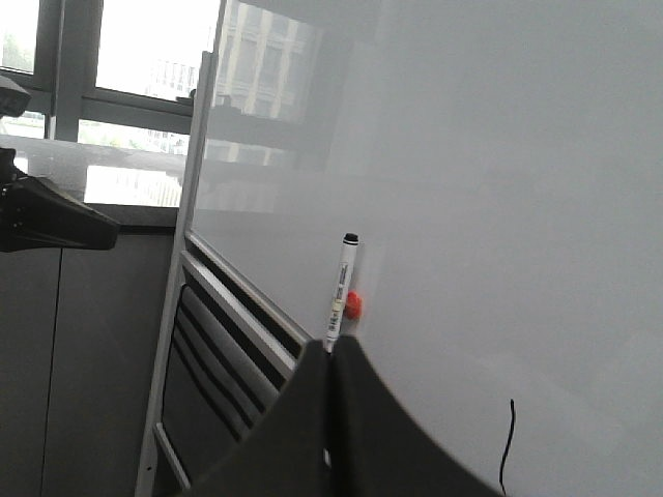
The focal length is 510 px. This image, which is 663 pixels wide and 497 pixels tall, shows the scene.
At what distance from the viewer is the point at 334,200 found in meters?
0.554

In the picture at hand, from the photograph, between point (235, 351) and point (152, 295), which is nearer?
point (235, 351)

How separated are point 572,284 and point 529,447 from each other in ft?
0.404

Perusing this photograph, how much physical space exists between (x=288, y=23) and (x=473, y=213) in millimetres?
377

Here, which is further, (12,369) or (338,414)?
(12,369)

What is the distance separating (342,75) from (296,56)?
10.1 centimetres

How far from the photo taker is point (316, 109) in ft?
1.908

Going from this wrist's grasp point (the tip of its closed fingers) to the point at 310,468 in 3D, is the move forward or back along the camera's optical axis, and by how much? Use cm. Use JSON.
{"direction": "back", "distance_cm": 5.1}

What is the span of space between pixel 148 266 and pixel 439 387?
0.660m

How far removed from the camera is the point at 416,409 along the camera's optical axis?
0.453m

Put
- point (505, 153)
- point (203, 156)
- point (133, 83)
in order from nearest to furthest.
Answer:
point (505, 153)
point (203, 156)
point (133, 83)

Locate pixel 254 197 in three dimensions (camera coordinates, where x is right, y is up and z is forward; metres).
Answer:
(-0.112, 0.055, 0.696)

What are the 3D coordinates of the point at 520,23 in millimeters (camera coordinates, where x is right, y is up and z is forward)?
(135, 156, 373)

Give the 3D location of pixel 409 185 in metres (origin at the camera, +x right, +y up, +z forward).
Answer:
(0.068, 0.047, 0.463)

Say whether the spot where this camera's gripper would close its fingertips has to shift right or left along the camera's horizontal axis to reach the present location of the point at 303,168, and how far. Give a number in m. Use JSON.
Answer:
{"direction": "left", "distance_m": 0.039}

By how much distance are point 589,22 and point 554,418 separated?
0.866 ft

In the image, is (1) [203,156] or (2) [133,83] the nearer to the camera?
(1) [203,156]

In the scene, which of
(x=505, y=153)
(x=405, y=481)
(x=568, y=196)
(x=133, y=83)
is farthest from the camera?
(x=133, y=83)

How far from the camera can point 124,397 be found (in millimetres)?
996

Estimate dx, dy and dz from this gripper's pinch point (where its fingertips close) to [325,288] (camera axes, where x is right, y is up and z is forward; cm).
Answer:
(-1.1, -2.5, 44.6)

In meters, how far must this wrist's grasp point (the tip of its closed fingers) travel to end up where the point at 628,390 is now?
0.270

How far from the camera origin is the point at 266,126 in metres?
0.672

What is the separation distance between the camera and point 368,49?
513 millimetres

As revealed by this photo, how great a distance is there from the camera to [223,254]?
0.770 meters

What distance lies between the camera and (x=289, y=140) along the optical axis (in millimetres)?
627

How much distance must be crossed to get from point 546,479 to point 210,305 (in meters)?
0.563

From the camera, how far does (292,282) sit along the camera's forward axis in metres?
0.617
